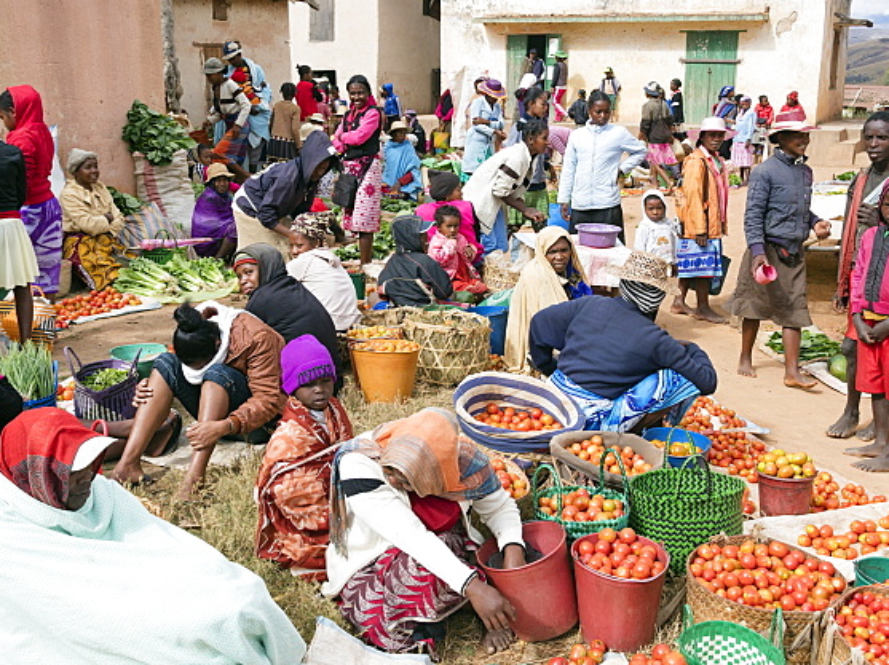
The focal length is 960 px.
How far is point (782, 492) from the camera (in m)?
4.73
